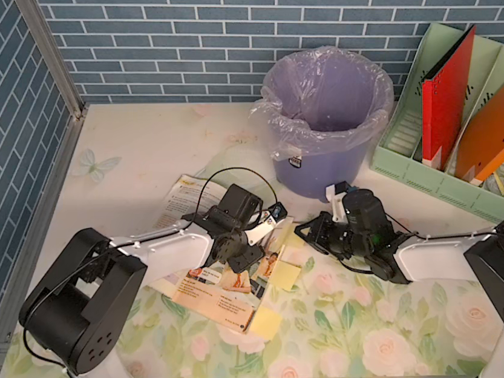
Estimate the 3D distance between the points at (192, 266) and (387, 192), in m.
0.571
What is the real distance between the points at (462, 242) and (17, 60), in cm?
96.2
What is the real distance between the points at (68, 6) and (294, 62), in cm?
54.6
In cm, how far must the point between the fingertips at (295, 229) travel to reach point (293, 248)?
4.0
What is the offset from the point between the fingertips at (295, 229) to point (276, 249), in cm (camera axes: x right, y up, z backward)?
-3.9, -4.4, -0.9
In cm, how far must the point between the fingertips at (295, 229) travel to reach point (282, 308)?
15.7
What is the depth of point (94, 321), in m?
0.459
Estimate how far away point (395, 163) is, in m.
1.028
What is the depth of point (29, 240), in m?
1.025
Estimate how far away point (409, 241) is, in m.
0.714
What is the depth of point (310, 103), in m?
1.017
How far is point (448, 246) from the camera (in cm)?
59.9
